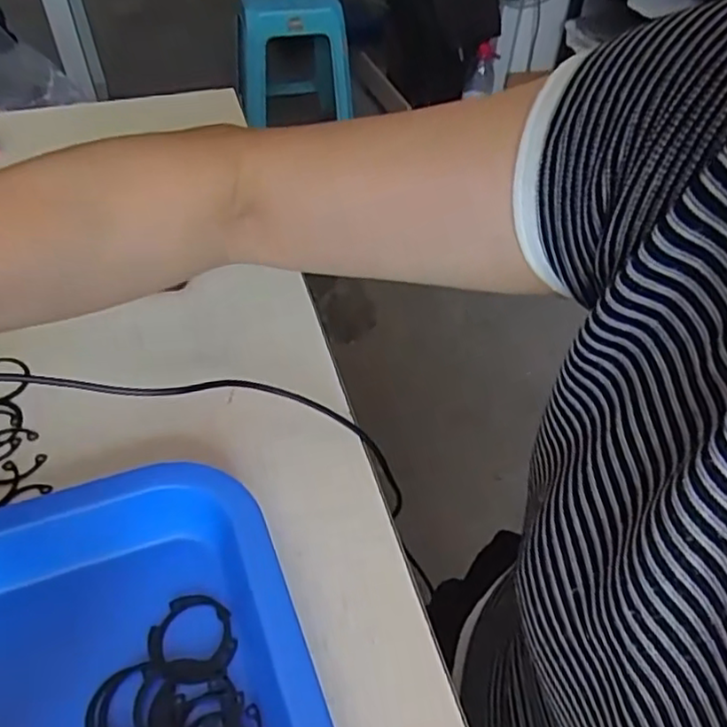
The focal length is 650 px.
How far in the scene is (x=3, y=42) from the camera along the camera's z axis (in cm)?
70.0

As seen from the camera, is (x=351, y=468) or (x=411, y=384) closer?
(x=351, y=468)

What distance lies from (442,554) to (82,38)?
1.448 m

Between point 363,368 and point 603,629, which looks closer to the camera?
point 603,629

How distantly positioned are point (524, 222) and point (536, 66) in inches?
77.02

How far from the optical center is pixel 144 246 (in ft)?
0.947

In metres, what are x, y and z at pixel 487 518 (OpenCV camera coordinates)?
(0.288, 0.360, 1.522)

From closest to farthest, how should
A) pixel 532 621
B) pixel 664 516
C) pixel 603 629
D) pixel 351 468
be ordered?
pixel 664 516, pixel 603 629, pixel 532 621, pixel 351 468

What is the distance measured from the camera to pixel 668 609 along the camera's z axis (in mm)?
204

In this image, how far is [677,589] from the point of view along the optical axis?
20.1 centimetres

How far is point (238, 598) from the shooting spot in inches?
11.82

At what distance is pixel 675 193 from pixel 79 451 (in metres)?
0.312

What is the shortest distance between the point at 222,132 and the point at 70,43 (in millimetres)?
1469

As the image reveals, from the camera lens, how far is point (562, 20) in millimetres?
1854

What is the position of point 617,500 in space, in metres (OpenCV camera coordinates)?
(0.092, 0.050, 0.238)

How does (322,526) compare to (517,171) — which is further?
(322,526)

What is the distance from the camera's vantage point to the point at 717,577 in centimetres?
19.4

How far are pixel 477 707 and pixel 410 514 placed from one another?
1098 millimetres

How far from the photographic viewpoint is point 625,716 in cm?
22.0

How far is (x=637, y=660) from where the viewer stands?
215 mm

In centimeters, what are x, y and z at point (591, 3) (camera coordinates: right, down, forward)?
(62.5, -98.5, 179.1)

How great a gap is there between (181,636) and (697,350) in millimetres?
244

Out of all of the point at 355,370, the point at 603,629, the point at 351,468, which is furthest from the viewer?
the point at 355,370
